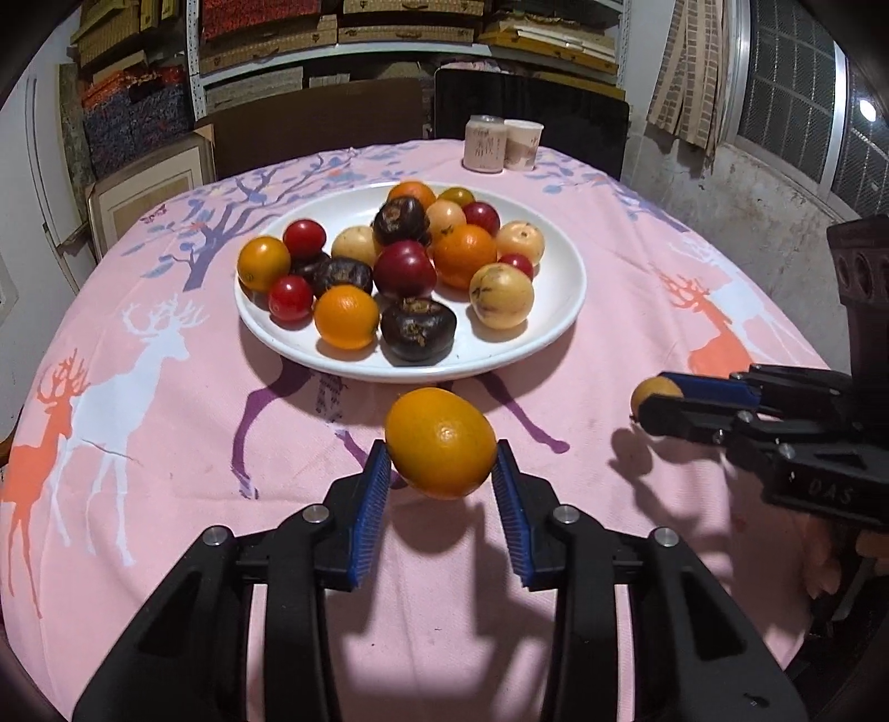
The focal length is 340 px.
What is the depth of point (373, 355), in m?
0.194
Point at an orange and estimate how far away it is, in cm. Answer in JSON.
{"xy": [439, 443], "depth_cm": 10.2}
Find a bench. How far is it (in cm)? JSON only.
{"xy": [167, 456], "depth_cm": 14.6}
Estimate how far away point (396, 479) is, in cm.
15.4
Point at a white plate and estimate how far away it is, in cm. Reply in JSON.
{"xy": [562, 311], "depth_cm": 20.1}
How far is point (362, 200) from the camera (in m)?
0.307
